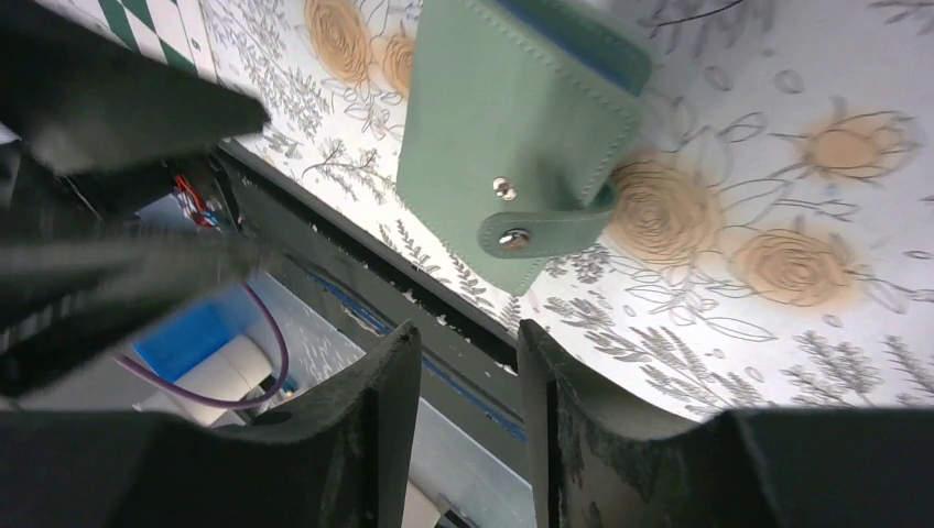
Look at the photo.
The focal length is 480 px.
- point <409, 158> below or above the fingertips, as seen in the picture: Above.
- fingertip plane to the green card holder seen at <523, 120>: 4.2 centimeters.
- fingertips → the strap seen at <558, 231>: 4.2 centimeters.
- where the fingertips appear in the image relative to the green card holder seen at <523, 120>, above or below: Below.
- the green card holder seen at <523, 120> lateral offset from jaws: 1.6 centimeters right.
